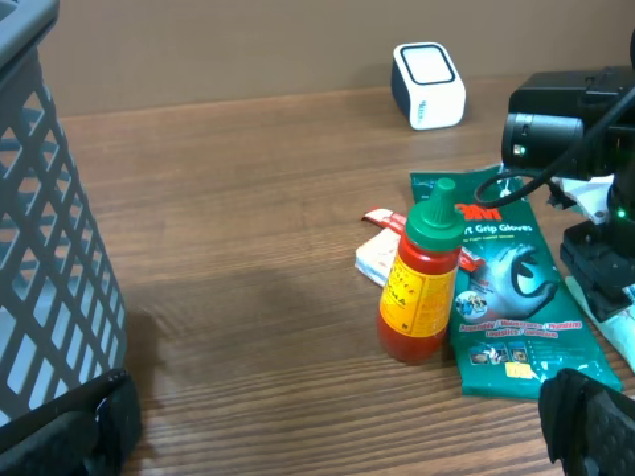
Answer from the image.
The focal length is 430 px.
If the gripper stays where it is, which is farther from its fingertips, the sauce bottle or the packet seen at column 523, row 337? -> the packet
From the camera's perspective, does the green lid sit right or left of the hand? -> right
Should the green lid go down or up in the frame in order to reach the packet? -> down
